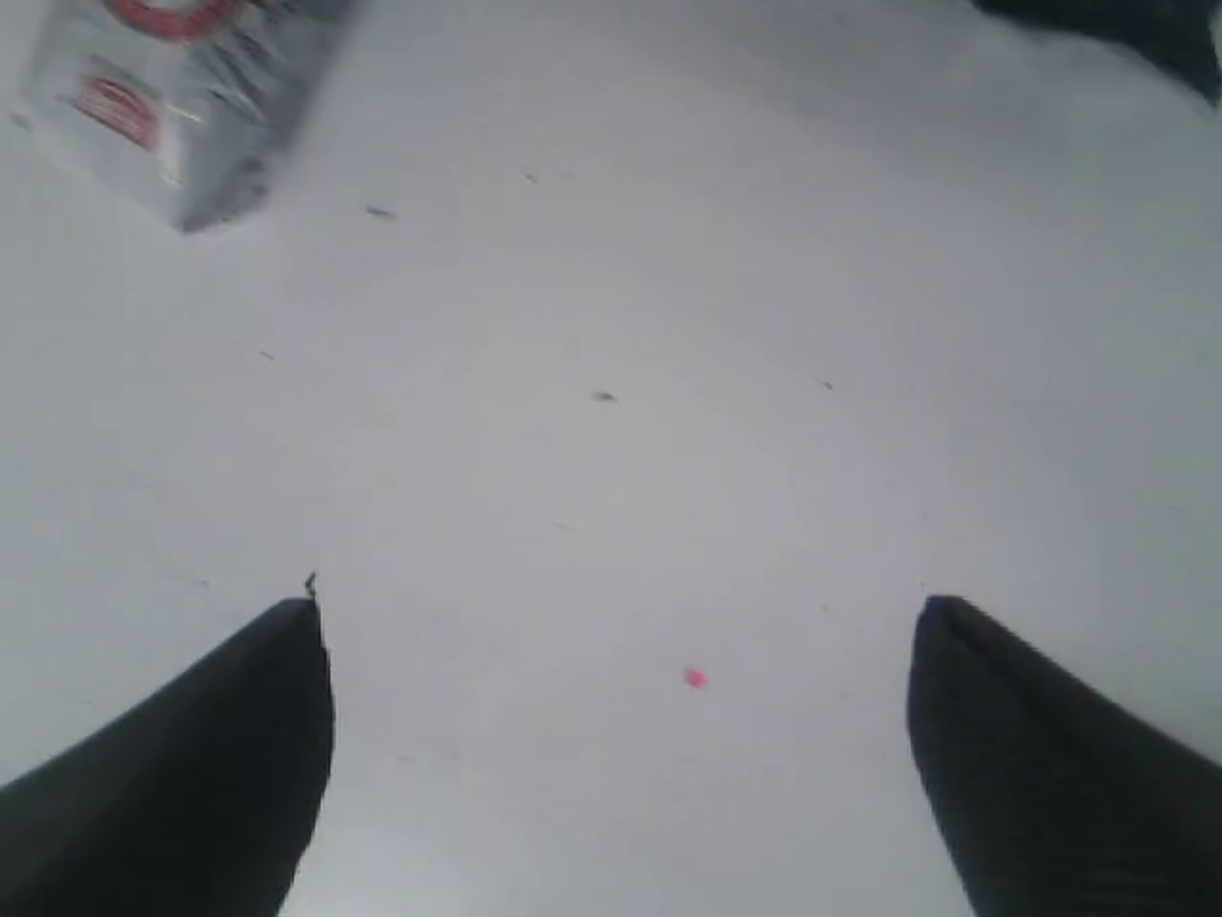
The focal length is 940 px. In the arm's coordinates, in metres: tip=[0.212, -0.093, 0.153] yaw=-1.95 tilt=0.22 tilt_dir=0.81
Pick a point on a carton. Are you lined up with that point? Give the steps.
Carton: pixel (172, 94)
Going straight down, the gripper lands at: (724, 394)
Offset right in the picture ≈ -0.120 m
Offset up in the picture ≈ 0.074 m
Picture right, in the arm's axes = (cos(yaw), sin(yaw)) = (cos(-1.95), sin(-1.95)) = (-0.370, -0.929)
Picture up, in the arm's axes = (-sin(yaw), cos(yaw)) = (0.929, -0.370)
Move = offset right × picture right + offset up × picture up = -0.120 × (-0.370, -0.929) + 0.074 × (0.929, -0.370) = (0.113, 0.084) m
New position = tip + move = (0.212, -0.093) + (0.113, 0.084) = (0.325, -0.009) m
Distance to move = √(0.113² + 0.084²) = 0.141 m
Lined up (within 0.02 m)? 0.141 ≥ 0.02, so no
